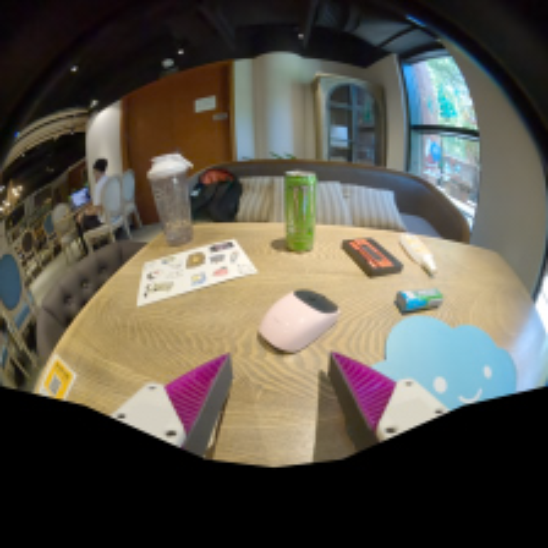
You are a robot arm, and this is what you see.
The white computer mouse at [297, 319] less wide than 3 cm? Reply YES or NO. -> NO
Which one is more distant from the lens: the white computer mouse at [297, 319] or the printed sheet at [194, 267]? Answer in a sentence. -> The printed sheet, it's more distant.
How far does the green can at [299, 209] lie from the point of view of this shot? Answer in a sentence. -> It's roughly 36.6 cm from the lens.
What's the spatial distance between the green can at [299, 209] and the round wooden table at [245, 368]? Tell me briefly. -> Close to 27.6 cm.
